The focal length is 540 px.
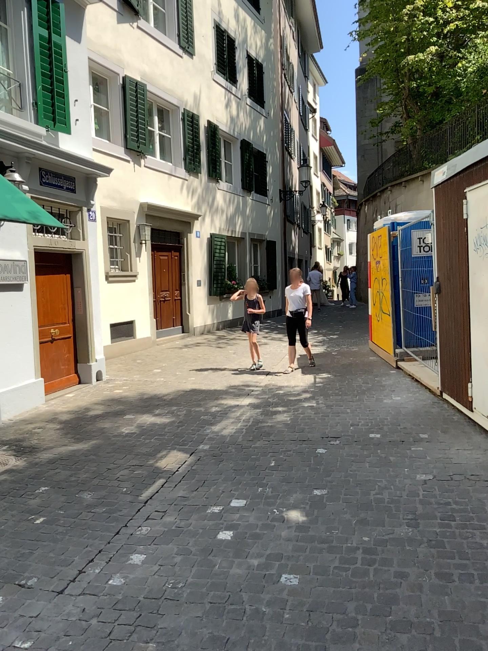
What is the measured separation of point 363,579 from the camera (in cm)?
269

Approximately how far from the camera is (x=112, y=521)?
11.5ft

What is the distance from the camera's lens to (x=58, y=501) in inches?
151

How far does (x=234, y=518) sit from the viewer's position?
136 inches

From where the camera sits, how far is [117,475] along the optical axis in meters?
4.27

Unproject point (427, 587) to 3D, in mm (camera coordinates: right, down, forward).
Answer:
(868, 1258, 2590)

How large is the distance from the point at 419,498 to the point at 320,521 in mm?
727

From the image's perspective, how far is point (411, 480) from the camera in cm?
387

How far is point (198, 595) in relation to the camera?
8.70 feet

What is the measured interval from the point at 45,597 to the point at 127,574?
0.41 m

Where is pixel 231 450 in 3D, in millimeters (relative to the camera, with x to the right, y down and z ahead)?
(-121, 1111, 4770)

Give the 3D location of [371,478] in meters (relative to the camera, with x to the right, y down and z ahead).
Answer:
(0.92, 1.12, 3.94)

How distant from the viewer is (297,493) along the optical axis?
3.77m

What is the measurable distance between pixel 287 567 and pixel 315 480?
3.82 ft

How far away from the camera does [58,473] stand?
4.34 meters
